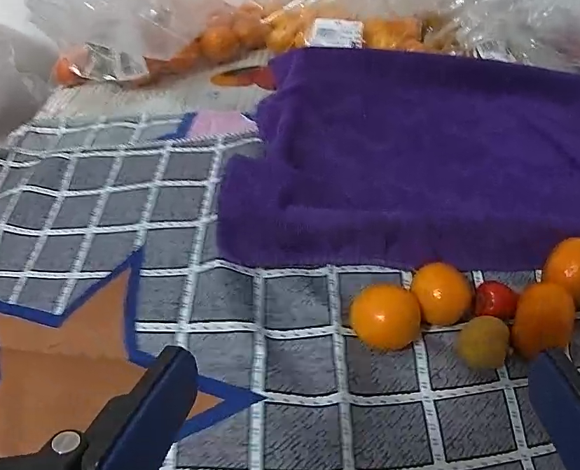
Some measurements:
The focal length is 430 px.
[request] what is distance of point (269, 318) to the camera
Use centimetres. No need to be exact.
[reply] 23 cm.
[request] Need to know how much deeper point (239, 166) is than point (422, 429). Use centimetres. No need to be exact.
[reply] 5 cm.
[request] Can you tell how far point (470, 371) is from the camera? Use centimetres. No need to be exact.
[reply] 20 cm.
